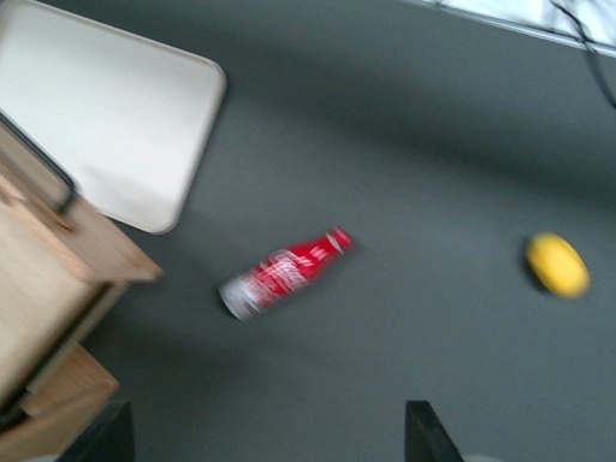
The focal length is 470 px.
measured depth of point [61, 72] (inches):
28.1
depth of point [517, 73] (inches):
25.9
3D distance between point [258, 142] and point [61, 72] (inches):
13.0
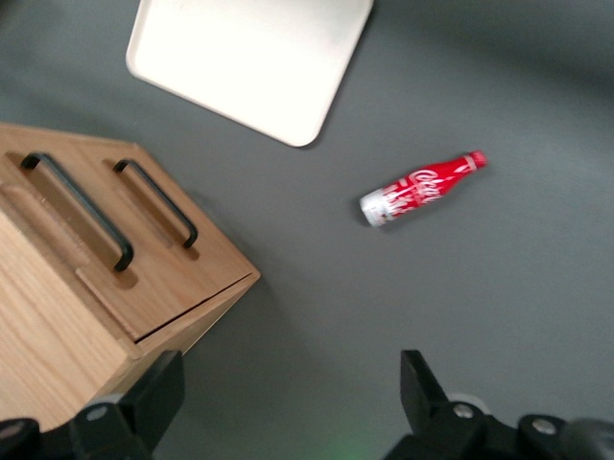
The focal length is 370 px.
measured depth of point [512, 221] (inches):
22.5
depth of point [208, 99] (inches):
25.5
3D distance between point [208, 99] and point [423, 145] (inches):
14.8
